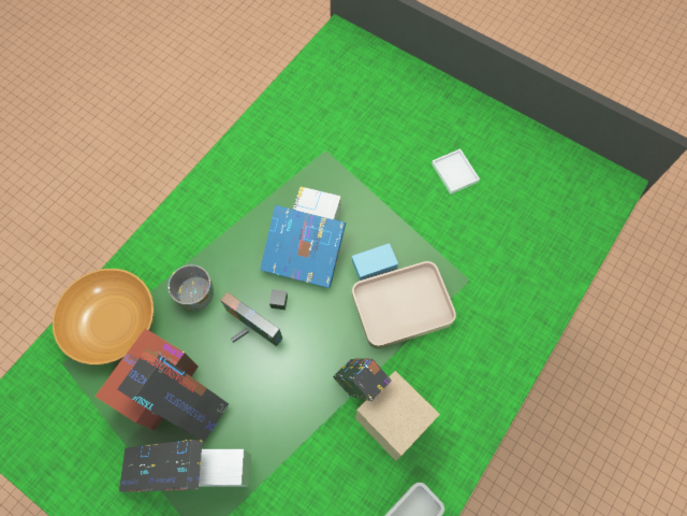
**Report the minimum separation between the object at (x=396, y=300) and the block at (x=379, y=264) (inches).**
Around 0.3 inches.

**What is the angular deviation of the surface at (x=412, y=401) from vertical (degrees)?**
Around 90 degrees.

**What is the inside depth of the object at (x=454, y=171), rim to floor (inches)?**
Around 0.4 inches.

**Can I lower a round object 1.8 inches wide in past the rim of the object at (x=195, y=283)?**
Yes.

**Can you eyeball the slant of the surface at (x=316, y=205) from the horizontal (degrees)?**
Around 0 degrees.

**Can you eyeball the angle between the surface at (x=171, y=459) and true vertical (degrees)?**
Around 48 degrees.

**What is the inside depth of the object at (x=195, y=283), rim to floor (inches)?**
Around 1.8 inches.

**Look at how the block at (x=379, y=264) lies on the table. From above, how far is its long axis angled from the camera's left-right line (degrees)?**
Around 20 degrees.

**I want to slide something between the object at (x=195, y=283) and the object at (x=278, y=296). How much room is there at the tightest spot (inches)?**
Around 4.0 inches.

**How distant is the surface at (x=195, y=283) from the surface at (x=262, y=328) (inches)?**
Around 6.8 inches.

